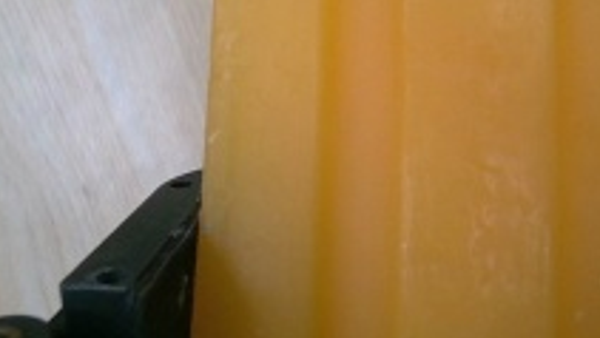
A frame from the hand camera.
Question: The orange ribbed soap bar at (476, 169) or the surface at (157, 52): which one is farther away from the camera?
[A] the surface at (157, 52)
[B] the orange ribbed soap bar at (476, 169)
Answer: A

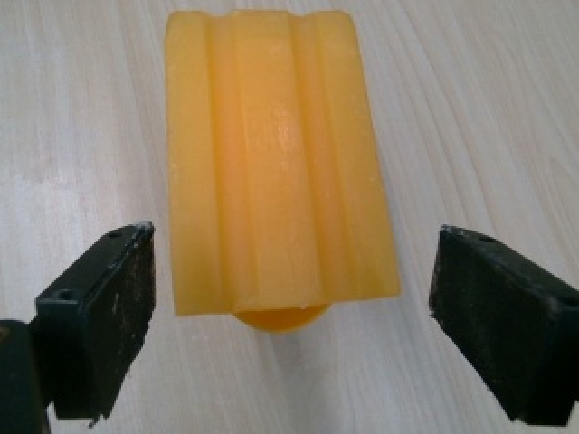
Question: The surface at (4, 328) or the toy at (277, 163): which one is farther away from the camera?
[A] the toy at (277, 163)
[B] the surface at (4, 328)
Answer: A

